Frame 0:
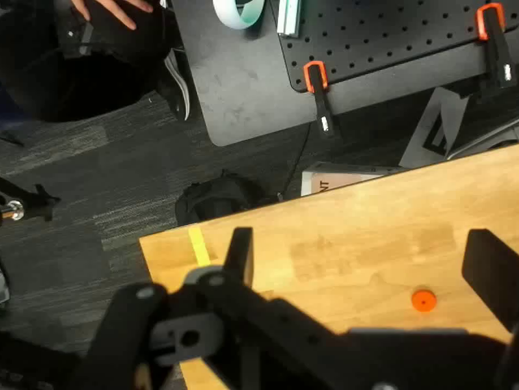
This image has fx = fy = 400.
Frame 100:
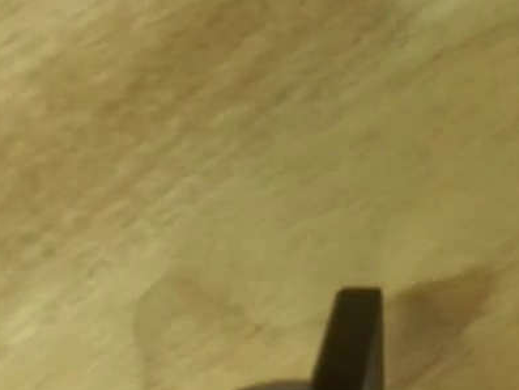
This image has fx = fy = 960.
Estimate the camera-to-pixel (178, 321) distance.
180 mm.
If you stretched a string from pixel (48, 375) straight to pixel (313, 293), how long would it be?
52 mm.
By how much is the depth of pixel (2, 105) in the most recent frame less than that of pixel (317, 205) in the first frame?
478 mm.
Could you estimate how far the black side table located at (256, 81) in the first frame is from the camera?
667 mm.
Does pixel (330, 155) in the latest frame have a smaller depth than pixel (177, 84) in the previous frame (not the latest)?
Yes.
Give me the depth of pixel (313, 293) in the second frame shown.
172 mm.
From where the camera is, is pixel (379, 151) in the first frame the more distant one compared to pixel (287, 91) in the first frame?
Yes.
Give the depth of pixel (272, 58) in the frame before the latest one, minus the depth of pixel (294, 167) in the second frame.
481 mm.
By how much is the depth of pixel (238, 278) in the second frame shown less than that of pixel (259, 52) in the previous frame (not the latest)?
482 mm.
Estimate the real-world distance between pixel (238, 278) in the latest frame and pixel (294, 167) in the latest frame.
22 mm.
